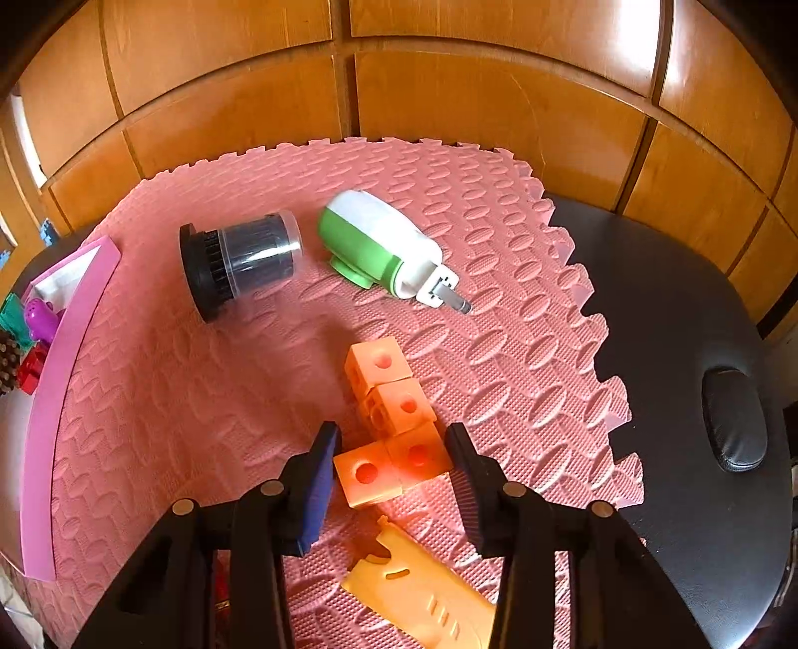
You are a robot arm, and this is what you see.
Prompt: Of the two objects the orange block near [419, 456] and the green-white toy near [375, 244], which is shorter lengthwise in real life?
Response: the orange block

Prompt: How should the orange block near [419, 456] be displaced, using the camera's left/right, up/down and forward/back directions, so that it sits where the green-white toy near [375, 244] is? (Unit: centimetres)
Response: left 1.7 centimetres, up 8.4 centimetres, forward 2.6 centimetres

